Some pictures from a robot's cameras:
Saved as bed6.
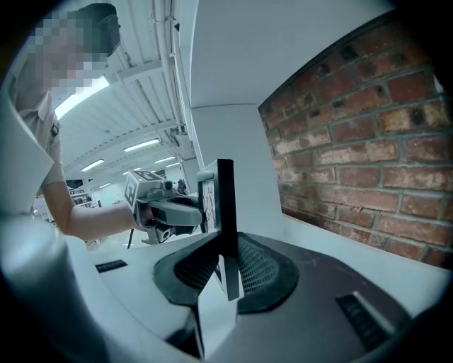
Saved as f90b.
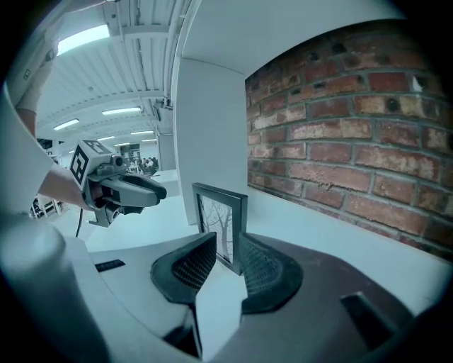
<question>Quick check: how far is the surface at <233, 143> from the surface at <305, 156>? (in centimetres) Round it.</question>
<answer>23</answer>
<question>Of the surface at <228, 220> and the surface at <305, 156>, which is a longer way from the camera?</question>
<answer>surface at <305, 156></answer>
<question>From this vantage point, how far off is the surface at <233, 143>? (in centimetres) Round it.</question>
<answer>33</answer>
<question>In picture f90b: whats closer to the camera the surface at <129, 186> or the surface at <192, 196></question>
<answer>surface at <129, 186></answer>
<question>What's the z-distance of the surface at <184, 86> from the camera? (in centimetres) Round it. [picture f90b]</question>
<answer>22</answer>
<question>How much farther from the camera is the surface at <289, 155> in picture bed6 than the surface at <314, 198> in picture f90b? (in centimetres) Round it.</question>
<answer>11</answer>
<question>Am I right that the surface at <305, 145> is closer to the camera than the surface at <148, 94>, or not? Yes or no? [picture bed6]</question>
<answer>Yes.</answer>
